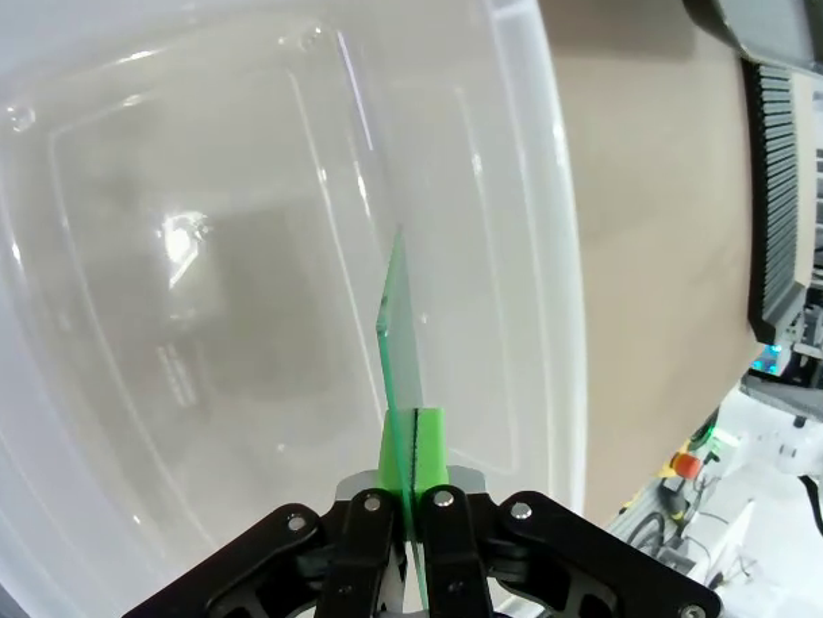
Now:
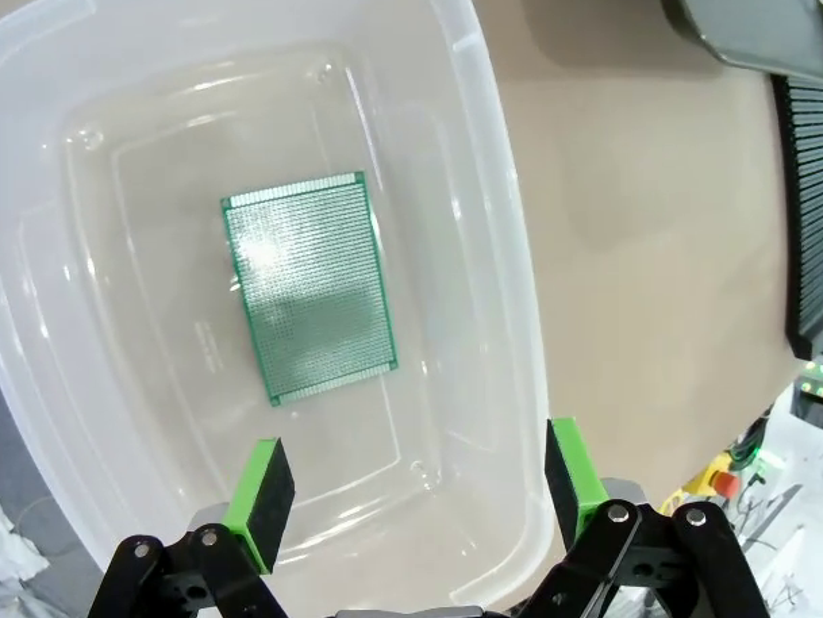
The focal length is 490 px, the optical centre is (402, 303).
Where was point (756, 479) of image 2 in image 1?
[710, 457]
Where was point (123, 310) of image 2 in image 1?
[65, 335]
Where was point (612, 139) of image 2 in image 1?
[604, 126]
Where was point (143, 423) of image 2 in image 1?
[100, 469]
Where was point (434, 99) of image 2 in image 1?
[456, 74]
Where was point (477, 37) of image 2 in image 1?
[529, 5]
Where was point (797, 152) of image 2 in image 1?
[766, 140]
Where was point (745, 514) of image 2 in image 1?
[698, 492]
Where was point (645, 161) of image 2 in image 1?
[632, 149]
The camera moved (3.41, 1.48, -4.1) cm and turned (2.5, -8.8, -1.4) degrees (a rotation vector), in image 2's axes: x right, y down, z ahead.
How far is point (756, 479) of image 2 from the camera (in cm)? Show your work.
Match in image 1: (710, 457)
Lens distortion: too large to triangulate
Depth ≈ 74.8 cm
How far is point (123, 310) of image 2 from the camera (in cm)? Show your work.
Match in image 1: (65, 335)
Lens distortion: too large to triangulate
Depth ≈ 23.4 cm
